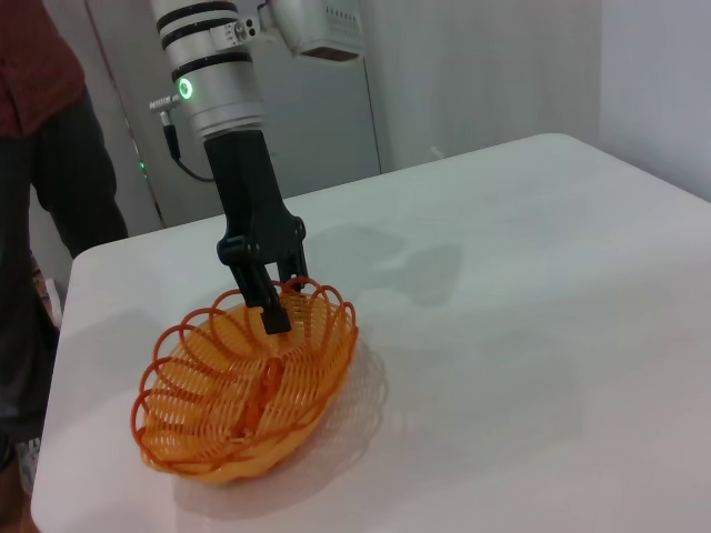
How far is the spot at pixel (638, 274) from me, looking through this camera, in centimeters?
57.1 cm.
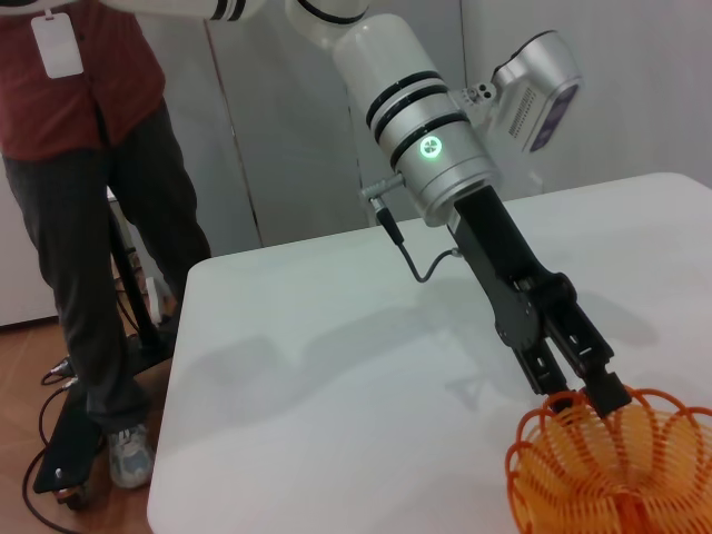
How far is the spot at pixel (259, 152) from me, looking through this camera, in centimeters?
214.8 cm.
